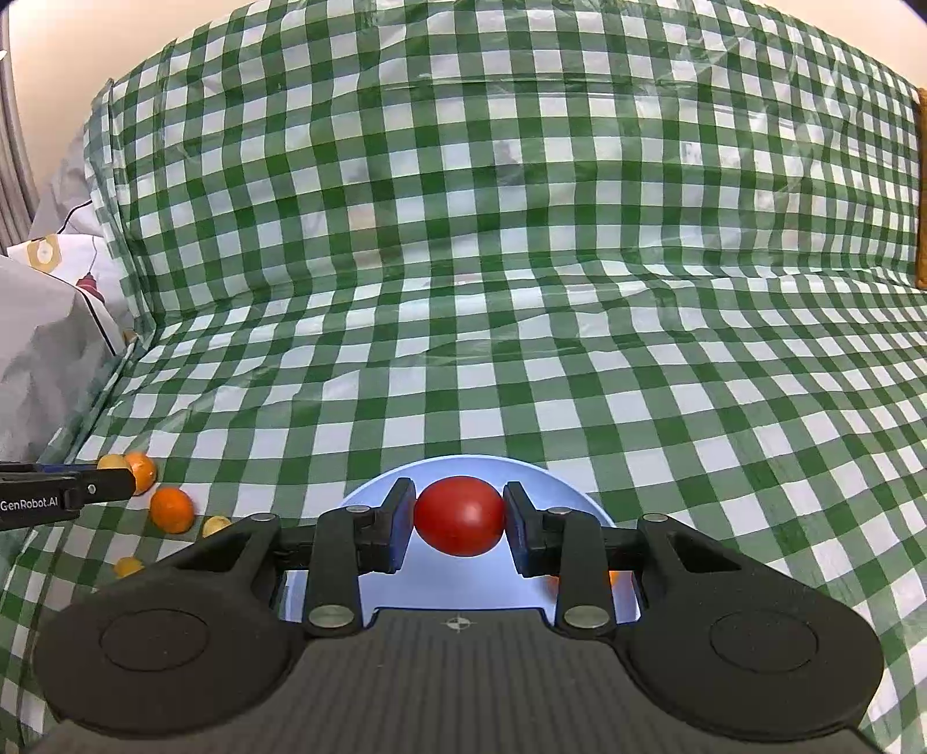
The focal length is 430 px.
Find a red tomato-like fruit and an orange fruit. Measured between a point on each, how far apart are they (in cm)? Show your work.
Red tomato-like fruit: at (458, 511), depth ≈ 12.8 cm
Orange fruit: at (172, 511), depth ≈ 27.0 cm
Difference in the image plane ≈ 22.8 cm
Depth difference = 27.0 - 12.8 = 14.2 cm
Distance = √(difference in the image plane² + depth difference²) = √(22.8² + 14.2²) = 26.9 cm
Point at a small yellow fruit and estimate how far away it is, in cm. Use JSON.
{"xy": [127, 564], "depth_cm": 23.4}
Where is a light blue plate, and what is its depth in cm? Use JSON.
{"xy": [433, 579], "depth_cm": 24.9}
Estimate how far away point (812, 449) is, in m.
0.279
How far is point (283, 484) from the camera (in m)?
0.322
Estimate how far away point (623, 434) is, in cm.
32.6
